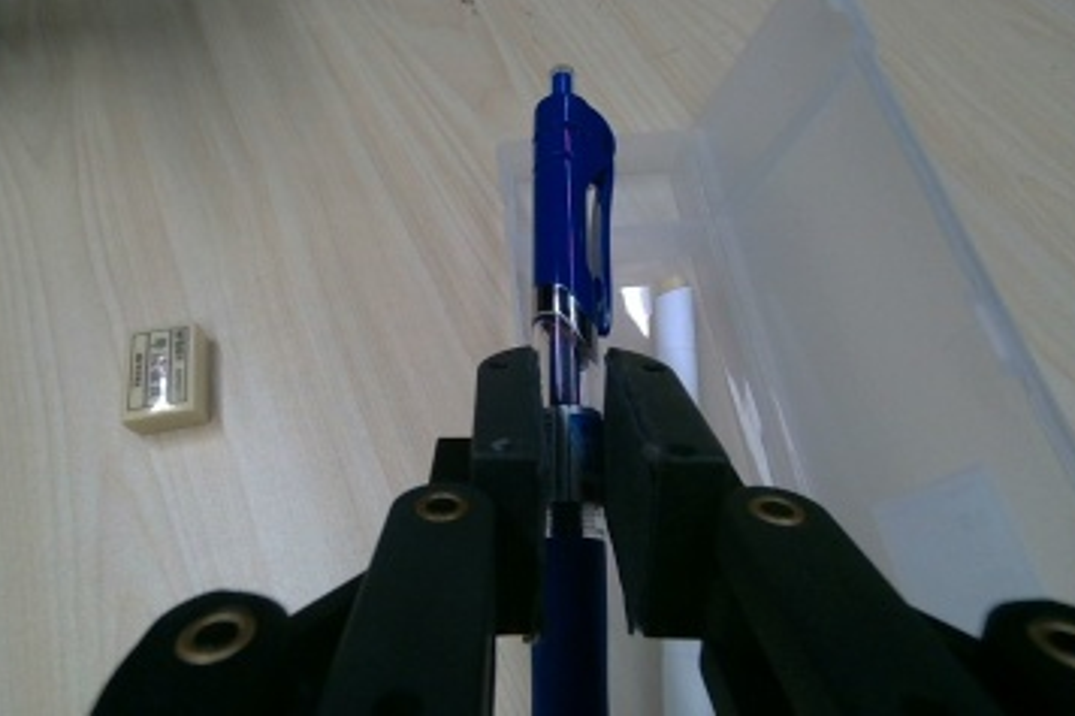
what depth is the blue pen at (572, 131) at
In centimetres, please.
I'd estimate 10.8 centimetres.

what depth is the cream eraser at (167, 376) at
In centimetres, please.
I'd estimate 20.4 centimetres.

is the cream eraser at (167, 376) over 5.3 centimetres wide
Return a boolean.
False

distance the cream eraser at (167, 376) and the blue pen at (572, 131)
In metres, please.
I'd say 0.157 metres.

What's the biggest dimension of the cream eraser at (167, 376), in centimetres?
Maybe 3.3 centimetres.

